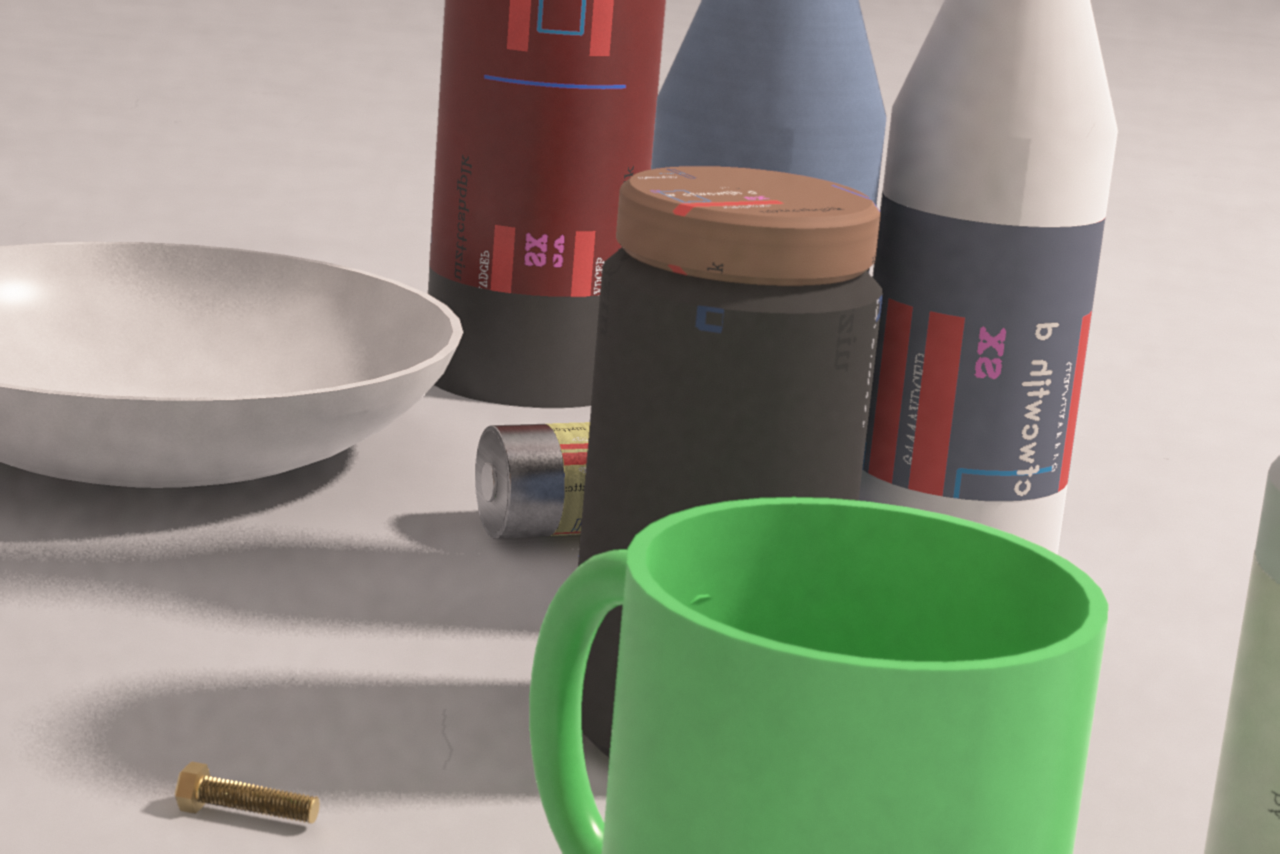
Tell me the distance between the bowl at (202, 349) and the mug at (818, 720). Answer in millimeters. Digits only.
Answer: 494
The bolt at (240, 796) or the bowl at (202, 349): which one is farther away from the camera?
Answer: bowl
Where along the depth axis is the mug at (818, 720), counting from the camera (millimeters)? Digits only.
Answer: 358
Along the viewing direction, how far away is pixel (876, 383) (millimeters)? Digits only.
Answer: 645
